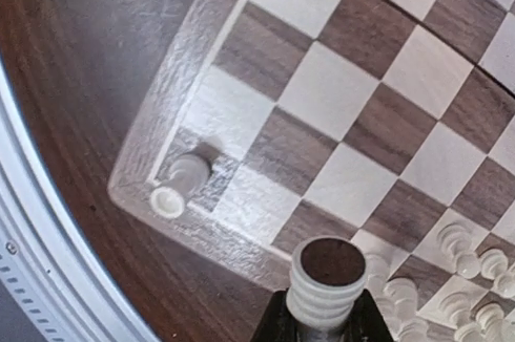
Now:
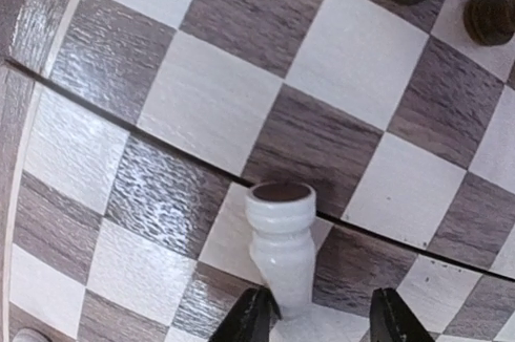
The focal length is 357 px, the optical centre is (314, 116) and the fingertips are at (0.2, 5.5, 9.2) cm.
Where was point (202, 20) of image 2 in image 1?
out of view
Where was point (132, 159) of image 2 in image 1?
[350, 0]
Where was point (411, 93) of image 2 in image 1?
out of view
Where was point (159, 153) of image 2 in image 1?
out of view
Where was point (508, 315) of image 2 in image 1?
out of view
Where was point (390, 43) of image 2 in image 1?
out of view
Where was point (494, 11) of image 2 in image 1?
out of view
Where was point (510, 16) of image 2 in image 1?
out of view
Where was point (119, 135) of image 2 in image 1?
out of view
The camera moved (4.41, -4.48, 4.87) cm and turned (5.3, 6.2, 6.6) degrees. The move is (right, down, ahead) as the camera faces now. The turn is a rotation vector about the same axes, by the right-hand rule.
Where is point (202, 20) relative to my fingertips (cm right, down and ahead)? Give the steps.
Same point in image 1: out of view, so can't triangulate
Depth ≈ 8.6 cm
Right of the camera ≈ -2.8 cm
Down from the camera ≈ -2.4 cm
Offset = (right, down, depth) - fingertips = (-2.8, -2.4, 8.6) - (0.2, 5.5, 9.2) = (-3.0, -7.9, -0.6) cm
Between the fingers? no
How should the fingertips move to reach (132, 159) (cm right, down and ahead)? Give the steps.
Same point in image 1: (350, 0)
Lens distortion: too large to triangulate
Depth ≈ 8.8 cm
Right of the camera ≈ -4.9 cm
Down from the camera ≈ 1.2 cm
Offset = (right, down, depth) - fingertips = (-4.9, 1.2, 8.8) - (0.2, 5.5, 9.2) = (-5.1, -4.3, -0.4) cm
Between the fingers? no
